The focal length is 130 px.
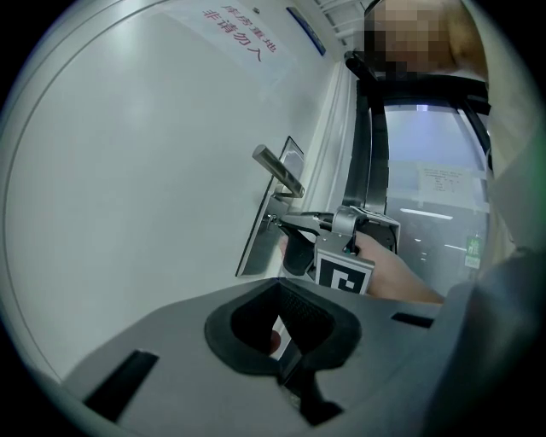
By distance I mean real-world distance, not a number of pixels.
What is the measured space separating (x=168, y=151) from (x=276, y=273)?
1.011 feet

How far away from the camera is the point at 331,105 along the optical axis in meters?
0.36

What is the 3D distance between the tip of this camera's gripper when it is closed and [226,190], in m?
0.16

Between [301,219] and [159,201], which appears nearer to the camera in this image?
[159,201]

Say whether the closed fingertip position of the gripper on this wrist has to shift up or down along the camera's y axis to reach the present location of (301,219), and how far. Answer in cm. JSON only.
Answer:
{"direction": "up", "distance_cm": 5.0}

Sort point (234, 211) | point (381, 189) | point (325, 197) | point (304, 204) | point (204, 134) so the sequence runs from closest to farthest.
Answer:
point (204, 134), point (234, 211), point (304, 204), point (325, 197), point (381, 189)

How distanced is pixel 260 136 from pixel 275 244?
234 mm

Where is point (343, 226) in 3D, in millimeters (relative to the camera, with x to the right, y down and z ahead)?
(89, 12, 154)

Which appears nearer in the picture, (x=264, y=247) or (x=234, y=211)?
(x=234, y=211)

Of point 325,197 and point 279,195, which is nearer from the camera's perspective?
point 279,195

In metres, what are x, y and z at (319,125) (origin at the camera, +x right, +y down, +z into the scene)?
(0.147, -0.300, 0.351)

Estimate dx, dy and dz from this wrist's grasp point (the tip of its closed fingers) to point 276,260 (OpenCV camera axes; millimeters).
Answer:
(-1, 48, 184)

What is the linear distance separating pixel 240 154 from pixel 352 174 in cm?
56.5

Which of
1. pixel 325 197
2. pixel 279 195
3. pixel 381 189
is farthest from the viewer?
pixel 381 189

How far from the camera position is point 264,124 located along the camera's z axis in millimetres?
228

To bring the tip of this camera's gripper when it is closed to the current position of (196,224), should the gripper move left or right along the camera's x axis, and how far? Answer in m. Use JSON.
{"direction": "left", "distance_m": 0.126}

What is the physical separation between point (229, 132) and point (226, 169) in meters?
0.06

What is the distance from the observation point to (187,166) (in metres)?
0.15

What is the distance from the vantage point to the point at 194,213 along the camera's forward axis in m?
0.18

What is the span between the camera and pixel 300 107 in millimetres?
289

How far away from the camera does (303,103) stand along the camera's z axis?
11.56 inches

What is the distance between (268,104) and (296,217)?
245mm

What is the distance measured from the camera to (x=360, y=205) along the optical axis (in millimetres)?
538

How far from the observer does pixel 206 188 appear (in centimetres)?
18.1

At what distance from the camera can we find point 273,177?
0.27m

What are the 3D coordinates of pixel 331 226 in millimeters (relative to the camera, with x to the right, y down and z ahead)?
(84, 13, 179)
